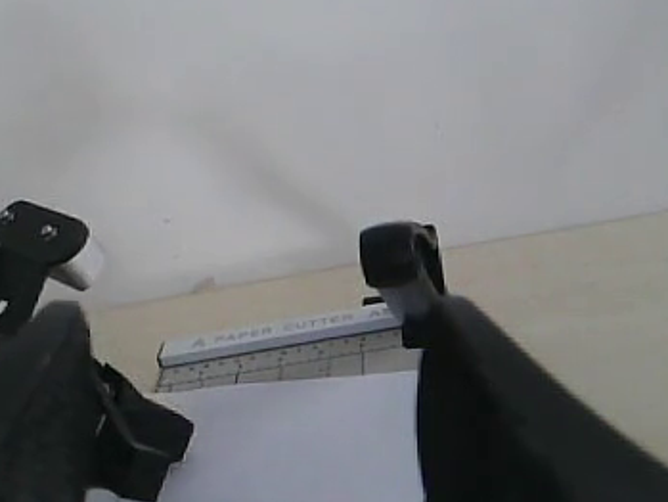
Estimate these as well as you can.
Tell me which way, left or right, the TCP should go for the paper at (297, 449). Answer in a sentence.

That's right.

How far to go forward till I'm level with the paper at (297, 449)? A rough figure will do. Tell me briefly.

0.31 meters along the approach axis.

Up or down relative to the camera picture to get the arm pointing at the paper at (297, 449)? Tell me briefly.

Looks like down.

